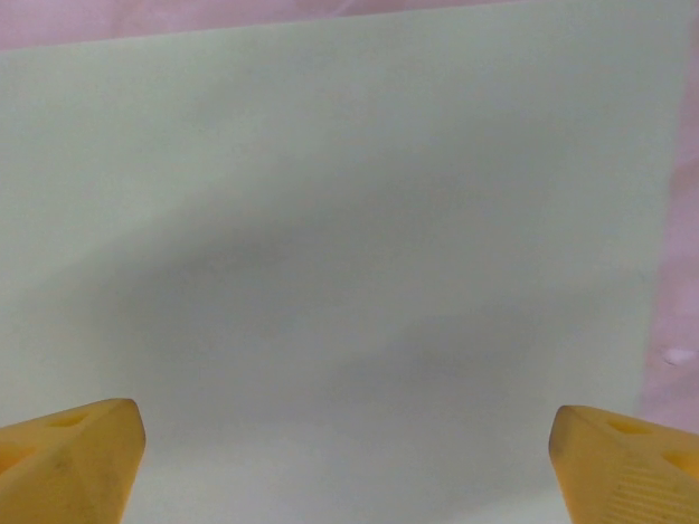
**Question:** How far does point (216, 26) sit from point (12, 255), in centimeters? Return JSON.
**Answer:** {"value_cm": 7.5}

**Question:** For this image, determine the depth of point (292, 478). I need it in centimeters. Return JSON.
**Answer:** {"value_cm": 12.9}

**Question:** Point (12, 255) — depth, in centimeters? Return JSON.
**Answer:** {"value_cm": 10.7}

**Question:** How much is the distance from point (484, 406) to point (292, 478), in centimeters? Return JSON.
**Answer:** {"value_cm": 6.0}

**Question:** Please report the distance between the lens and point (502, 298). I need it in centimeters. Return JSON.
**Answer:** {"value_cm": 11.2}

